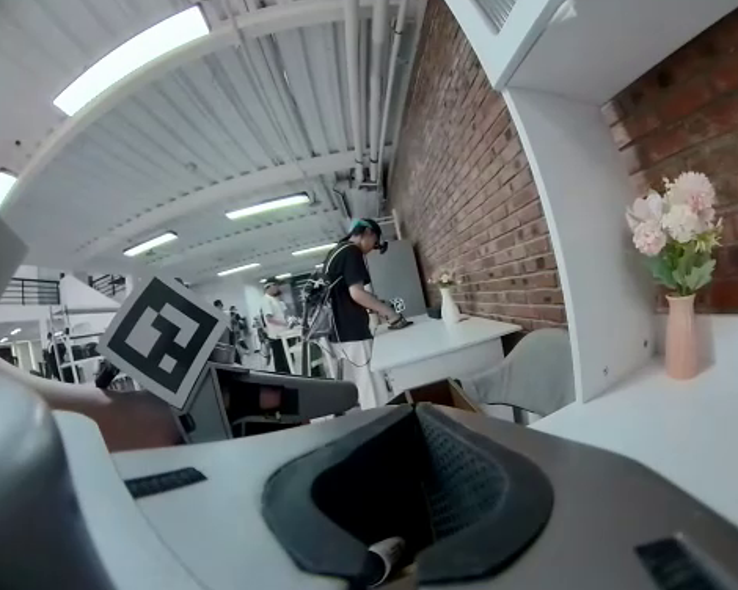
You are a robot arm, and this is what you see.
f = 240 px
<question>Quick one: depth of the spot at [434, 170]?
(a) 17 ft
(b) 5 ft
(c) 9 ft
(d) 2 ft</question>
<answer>b</answer>
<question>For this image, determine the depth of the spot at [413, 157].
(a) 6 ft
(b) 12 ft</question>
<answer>a</answer>
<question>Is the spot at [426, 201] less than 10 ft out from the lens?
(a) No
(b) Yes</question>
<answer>b</answer>
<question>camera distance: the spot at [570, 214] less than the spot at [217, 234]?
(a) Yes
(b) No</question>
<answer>a</answer>
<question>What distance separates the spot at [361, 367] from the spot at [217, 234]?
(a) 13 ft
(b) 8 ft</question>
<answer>a</answer>
